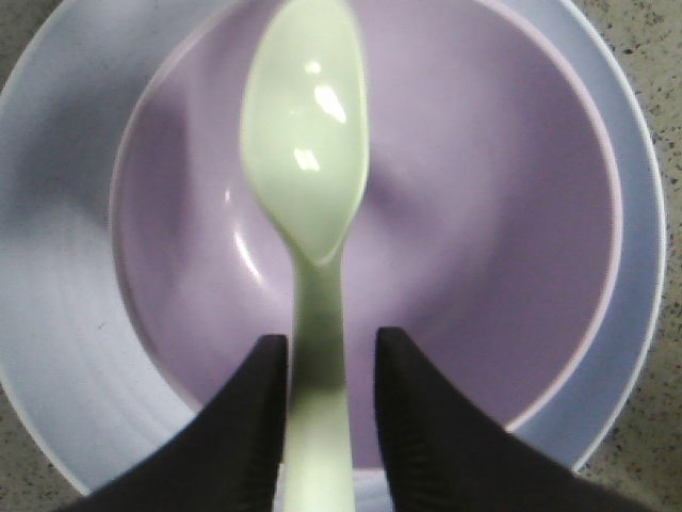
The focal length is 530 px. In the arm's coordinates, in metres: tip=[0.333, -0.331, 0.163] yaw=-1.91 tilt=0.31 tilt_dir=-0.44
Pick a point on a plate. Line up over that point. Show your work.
Plate: at (96, 404)
Going straight down, the gripper lands at: (332, 365)
Offset right in the image ≈ -0.078 m
Offset up in the image ≈ -0.035 m
Image right, in the arm's axes = (cos(yaw), sin(yaw)) = (cos(-1.91), sin(-1.91)) = (-0.333, -0.943)
Image up, in the arm's axes = (-sin(yaw), cos(yaw)) = (0.943, -0.333)
Move = offset right × image right + offset up × image up = -0.078 × (-0.333, -0.943) + (-0.035) × (0.943, -0.333) = (-0.007, 0.085) m
Goal = tip + move = (0.333, -0.331) + (-0.007, 0.085) = (0.326, -0.246) m
Distance to move = √((-0.007)² + 0.085²) = 0.085 m
Lined up before moving (within 0.02 m)? 0.085 ≥ 0.02, so no
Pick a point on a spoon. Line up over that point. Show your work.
Spoon: at (304, 109)
Going straight down, the gripper lands at: (332, 365)
Offset right in the image ≈ -0.007 m
Offset up in the image ≈ 0.060 m
Image right, in the arm's axes = (cos(yaw), sin(yaw)) = (cos(-1.91), sin(-1.91)) = (-0.333, -0.943)
Image up, in the arm's axes = (-sin(yaw), cos(yaw)) = (0.943, -0.333)
Move = offset right × image right + offset up × image up = -0.007 × (-0.333, -0.943) + 0.060 × (0.943, -0.333) = (0.059, -0.013) m
Goal = tip + move = (0.333, -0.331) + (0.059, -0.013) = (0.392, -0.344) m
Distance to move = √(0.059² + (-0.013)²) = 0.060 m
Lined up before moving (within 0.02 m)? 0.060 ≥ 0.02, so no
